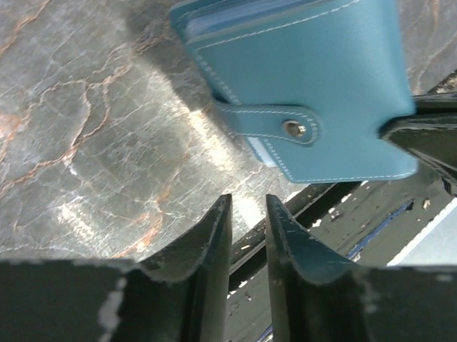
Q: I need the approach-axis distance from the fingertips to the wallet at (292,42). Measure in inches. Leave out the unit.
A: 0.6
Q: Relative to where the hand is now, is the wallet left or right?
A: right
